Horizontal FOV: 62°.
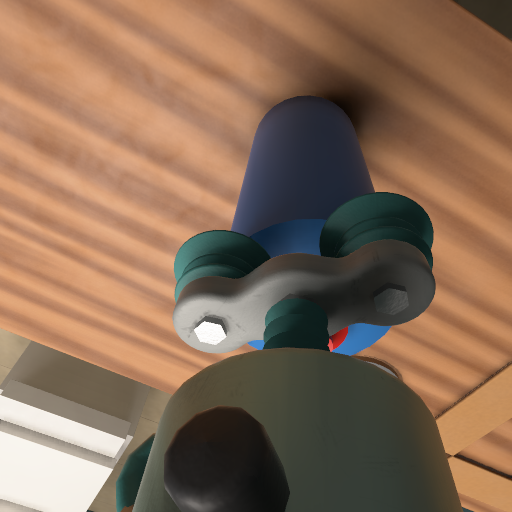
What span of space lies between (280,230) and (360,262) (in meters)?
0.052

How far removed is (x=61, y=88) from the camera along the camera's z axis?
300 mm

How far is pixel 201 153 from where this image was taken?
0.319 meters

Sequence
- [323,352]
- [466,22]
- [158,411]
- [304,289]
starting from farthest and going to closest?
[158,411] → [466,22] → [304,289] → [323,352]

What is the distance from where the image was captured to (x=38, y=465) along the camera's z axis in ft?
4.474

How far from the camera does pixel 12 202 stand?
0.356m

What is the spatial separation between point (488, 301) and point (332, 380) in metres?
0.366

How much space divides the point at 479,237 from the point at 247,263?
278mm

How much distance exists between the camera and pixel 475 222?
332 millimetres

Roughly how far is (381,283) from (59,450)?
147.8 cm

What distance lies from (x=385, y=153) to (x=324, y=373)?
0.895 feet

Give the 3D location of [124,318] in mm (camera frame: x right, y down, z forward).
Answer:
(-129, 61, 422)

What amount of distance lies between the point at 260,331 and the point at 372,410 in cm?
5.9

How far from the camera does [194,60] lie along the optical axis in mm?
282

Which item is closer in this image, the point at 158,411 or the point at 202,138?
the point at 202,138

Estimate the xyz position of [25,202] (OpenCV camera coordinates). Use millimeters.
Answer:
(-191, -44, 355)

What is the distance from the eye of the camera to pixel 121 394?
4.880 feet

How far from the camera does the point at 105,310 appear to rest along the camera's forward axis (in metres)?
0.418

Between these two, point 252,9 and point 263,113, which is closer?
point 252,9

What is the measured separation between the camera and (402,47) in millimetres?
268

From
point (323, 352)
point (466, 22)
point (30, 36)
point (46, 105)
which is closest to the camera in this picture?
point (323, 352)

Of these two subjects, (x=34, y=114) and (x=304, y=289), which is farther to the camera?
(x=34, y=114)

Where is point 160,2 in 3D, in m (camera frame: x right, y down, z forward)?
(-0.059, -0.156, 0.265)
